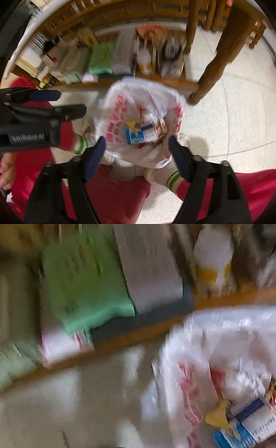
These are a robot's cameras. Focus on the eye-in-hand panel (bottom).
**Nearer to camera: the spot at 116,377, or the spot at 102,265? Return JSON.**
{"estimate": "spot at 102,265"}

**Give me the depth of the spot at 46,270. Measure in centimeters. Return JSON.**
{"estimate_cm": 37.0}

**what is distance of the spot at 248,374 to the camera
Measure in centimeters. Return JSON.**
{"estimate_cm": 42.5}

**Please report the distance between the lens and the spot at 222,300. Measure in centimeters. Return JSON.**
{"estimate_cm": 35.1}

**Tell me the distance between the camera and the spot at 117,226. Measure in centimeters. Return JSON.**
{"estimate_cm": 35.5}

**How far is the spot at 113,421 from where the picture was taken, in centimeters? Return JSON.**
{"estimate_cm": 51.1}

